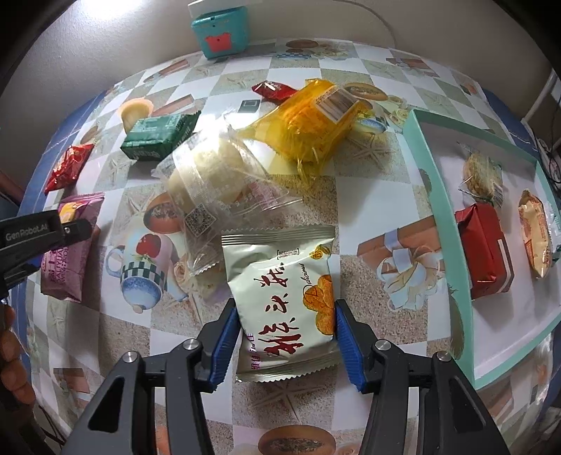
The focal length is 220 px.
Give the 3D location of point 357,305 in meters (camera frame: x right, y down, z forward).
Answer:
(0.046, 0.037, 0.127)

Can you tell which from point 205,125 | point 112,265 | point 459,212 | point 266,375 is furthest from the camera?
point 205,125

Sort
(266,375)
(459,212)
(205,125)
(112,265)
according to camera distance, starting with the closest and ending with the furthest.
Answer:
(266,375) → (459,212) → (112,265) → (205,125)

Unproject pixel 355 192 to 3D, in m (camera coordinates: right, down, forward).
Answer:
(0.052, -0.040, 0.150)

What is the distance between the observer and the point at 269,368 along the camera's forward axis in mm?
101

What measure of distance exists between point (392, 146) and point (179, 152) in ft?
0.57

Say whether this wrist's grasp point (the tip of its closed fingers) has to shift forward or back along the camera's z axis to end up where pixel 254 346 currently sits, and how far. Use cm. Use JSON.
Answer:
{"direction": "back", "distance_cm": 2.8}

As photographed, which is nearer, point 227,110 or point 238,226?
point 238,226

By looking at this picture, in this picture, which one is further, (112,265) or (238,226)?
(112,265)

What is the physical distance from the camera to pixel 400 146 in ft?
0.53

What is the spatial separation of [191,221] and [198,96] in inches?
7.57

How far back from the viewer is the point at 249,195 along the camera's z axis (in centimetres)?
12.1

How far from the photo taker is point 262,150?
0.17 metres

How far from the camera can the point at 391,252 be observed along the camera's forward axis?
0.14 metres

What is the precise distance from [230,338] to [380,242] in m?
0.11

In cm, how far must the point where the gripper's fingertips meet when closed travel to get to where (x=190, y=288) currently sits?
6.6

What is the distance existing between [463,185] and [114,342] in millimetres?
334

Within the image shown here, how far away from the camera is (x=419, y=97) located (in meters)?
0.19

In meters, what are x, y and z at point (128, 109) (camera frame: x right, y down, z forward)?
(-0.177, -0.156, 0.159)

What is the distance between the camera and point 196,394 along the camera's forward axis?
0.176ft

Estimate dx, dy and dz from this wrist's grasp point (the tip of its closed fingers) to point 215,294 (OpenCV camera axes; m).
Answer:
(-0.046, -0.005, 0.005)

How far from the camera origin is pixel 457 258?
0.11 m

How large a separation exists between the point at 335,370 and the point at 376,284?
0.06 meters

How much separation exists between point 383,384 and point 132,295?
0.17 m

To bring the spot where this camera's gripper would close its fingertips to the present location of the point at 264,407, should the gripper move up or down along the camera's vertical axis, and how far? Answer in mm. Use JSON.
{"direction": "down", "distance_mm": 67}

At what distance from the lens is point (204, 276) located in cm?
13.7

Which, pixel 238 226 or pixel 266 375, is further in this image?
pixel 238 226
